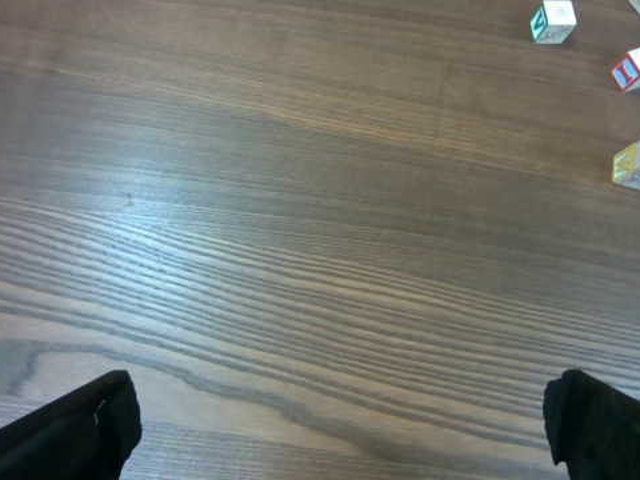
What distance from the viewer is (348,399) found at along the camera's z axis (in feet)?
1.13

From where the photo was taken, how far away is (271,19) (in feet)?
1.44

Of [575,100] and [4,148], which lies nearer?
[4,148]

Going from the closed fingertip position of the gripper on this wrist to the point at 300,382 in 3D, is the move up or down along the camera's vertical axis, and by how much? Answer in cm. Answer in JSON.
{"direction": "down", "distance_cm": 8.0}

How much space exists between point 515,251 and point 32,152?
0.44m

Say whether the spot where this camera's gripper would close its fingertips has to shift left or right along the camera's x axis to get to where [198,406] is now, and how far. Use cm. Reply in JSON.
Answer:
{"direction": "left", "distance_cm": 10.0}

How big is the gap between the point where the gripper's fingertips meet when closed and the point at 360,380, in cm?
26.8

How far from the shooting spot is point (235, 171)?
39.5cm

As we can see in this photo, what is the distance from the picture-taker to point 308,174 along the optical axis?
0.40 metres

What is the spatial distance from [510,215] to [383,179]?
0.401 ft

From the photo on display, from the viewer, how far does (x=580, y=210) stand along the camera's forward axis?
0.39 meters

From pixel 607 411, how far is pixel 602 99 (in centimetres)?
45.8

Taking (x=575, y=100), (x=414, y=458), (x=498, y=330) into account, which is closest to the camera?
(x=414, y=458)

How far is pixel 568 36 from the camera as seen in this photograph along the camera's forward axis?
17.50 inches

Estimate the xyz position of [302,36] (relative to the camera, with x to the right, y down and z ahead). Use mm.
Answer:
(-17, -204, 435)

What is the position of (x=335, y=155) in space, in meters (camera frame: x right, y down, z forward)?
(0.015, -0.078, 0.401)

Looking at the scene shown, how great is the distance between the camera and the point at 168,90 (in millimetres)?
415

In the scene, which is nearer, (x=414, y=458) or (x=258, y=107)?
(x=414, y=458)

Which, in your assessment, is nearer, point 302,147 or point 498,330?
point 498,330

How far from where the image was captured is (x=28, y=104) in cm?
40.8

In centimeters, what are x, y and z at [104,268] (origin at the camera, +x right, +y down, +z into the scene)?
(-17.7, 2.4, 36.9)

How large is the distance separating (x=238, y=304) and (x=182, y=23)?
0.29m

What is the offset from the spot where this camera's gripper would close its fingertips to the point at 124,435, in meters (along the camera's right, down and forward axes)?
(-0.047, 0.007, -0.001)

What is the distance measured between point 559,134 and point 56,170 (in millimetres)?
470

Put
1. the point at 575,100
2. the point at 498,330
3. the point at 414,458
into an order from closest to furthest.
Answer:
the point at 414,458, the point at 498,330, the point at 575,100

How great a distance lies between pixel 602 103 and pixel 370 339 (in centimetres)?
34.0

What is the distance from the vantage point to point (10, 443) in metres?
0.07
